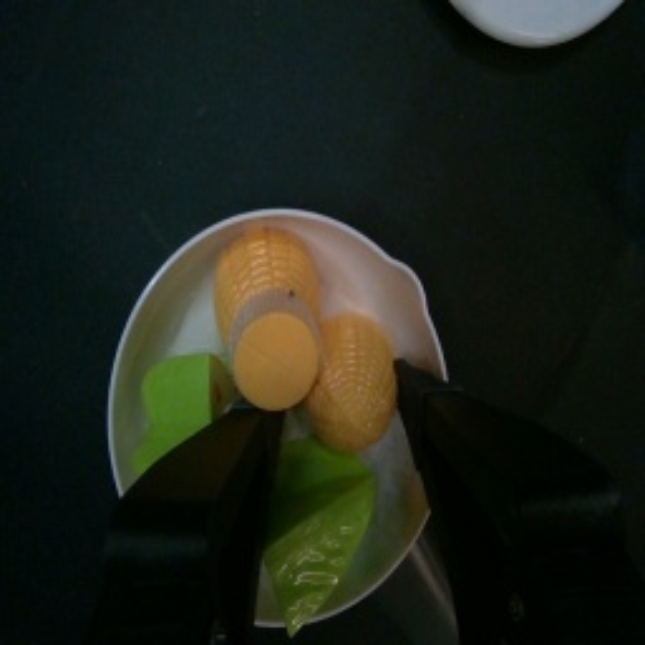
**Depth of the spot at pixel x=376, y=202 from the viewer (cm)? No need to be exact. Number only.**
15

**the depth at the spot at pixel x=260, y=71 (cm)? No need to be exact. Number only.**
14

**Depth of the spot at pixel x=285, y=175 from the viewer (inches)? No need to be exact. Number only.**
6

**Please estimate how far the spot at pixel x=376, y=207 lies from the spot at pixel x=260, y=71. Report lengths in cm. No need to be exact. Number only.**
5

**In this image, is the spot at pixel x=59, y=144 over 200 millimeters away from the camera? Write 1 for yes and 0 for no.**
0

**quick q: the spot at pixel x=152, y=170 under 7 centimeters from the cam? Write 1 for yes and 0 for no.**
0

